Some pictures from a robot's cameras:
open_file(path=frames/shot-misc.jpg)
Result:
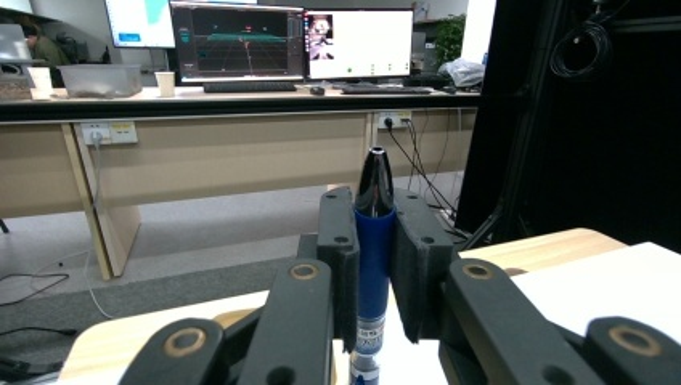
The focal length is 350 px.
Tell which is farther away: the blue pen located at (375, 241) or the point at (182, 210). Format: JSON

{"value": "point at (182, 210)"}

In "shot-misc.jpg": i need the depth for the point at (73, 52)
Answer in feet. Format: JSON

{"value_ft": 12.1}

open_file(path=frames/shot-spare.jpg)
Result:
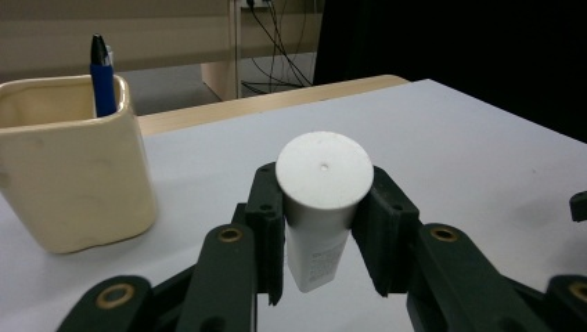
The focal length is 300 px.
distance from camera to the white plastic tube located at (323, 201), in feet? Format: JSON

{"value_ft": 0.3}

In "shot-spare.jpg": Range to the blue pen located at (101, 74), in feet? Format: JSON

{"value_ft": 0.6}

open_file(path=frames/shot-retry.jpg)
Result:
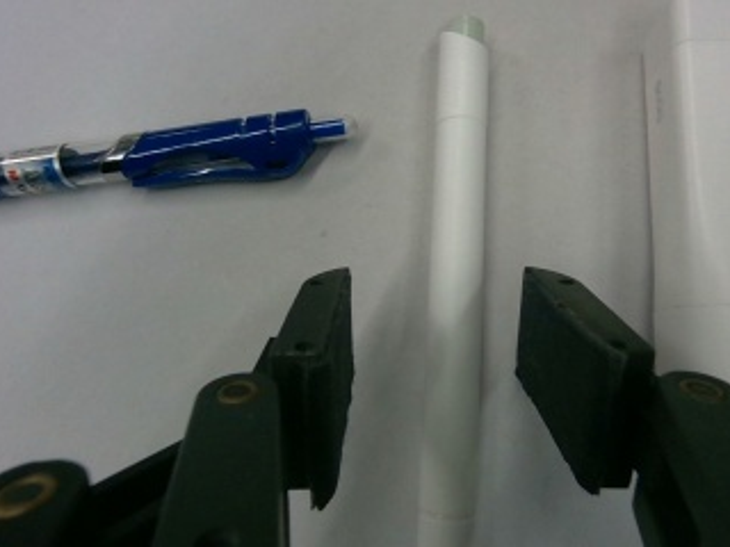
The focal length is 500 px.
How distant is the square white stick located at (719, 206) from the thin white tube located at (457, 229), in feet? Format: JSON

{"value_ft": 0.2}

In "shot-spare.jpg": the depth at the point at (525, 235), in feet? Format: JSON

{"value_ft": 1.0}

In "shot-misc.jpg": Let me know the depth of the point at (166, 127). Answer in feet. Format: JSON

{"value_ft": 4.6}

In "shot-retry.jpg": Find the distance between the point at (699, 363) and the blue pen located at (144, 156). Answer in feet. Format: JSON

{"value_ft": 0.5}

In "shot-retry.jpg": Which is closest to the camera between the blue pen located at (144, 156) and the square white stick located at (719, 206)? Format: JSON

{"value": "square white stick"}

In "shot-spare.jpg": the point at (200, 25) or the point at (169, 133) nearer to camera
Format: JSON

{"value": "point at (169, 133)"}

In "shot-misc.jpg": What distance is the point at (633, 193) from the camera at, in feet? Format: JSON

{"value_ft": 3.5}

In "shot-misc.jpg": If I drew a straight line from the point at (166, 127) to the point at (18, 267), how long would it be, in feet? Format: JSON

{"value_ft": 3.3}

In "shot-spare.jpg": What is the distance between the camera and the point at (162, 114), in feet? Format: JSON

{"value_ft": 1.5}

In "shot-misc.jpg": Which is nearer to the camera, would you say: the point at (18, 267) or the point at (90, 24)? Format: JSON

{"value": "point at (18, 267)"}

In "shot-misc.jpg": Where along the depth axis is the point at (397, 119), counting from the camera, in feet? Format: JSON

{"value_ft": 5.4}

